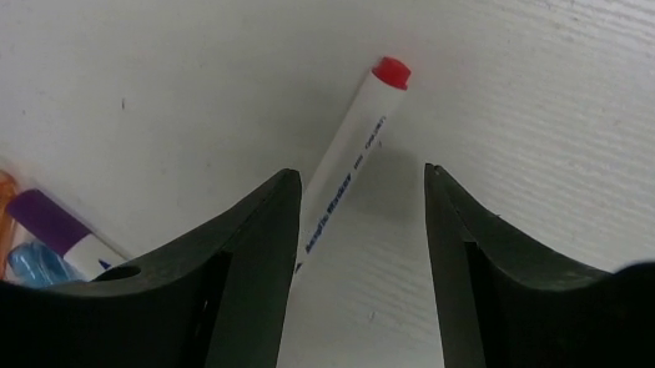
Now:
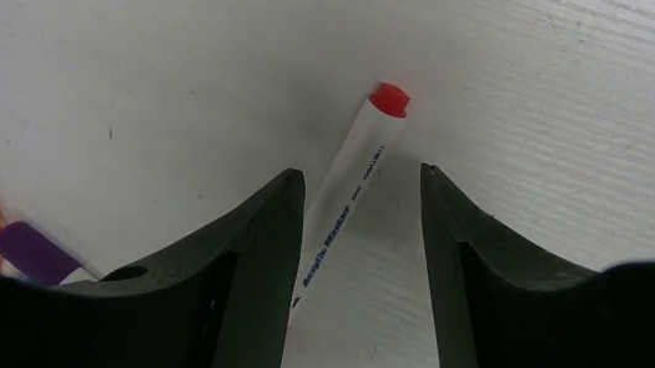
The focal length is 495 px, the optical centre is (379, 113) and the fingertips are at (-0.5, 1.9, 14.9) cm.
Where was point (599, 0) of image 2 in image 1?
out of view
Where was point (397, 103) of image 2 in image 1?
[399, 76]
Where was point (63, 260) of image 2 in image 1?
[73, 226]
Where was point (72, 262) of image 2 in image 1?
[83, 229]
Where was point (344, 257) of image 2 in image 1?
[345, 225]
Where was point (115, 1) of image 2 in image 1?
out of view
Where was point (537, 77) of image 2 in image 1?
[532, 54]
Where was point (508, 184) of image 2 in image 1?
[503, 155]
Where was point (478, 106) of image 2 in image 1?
[475, 81]
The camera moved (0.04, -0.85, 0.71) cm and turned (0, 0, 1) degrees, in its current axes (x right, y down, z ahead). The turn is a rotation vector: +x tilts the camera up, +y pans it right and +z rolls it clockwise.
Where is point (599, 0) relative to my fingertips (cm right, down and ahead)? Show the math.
Match in image 1: out of view, so can't triangulate
Estimated depth ≈ 13.6 cm
Right of the camera = (x - centre x) × depth / focal length = (599 - 379) × 13.6 / 495 = 6.0 cm
Down from the camera = (y - centre y) × depth / focal length = (0 - 113) × 13.6 / 495 = -3.1 cm
From the fingertips = (right, down, depth) - fingertips = (6.0, -3.1, 13.6) - (-0.5, 1.9, 14.9) = (6.5, -5.0, -1.3) cm
Between the fingers? no
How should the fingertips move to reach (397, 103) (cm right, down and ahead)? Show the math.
Match in image 1: (399, 76)
Lens distortion: small
Corrected for the turn = (399, 76) rotated by (0, 0, -1) degrees = (398, 76)
Parallax in y = 76 - 103 = -27 px
Pixels from centre = 76 - 113 = -37 px
Depth = (focal length × move down - pixels from centre × move ahead) / parallax = (495 × (-0.85) - (-37) × 0.71) / (-27) = (-420.75 - (-26.27)) / (-27) = -394.48 / (-27) = 14.6 cm
Right of the camera = (x - centre x) × depth / focal length = (397 - 379) × 14.6 / 495 = 0.5 cm
Down from the camera = (y - centre y) × depth / focal length = (103 - 113) × 14.6 / 495 = -0.3 cm
From the fingertips = (right, down, depth) - fingertips = (0.5, -0.3, 14.6) - (-0.5, 1.9, 14.9) = (1.0, -2.2, -0.3) cm
Between the fingers? maybe
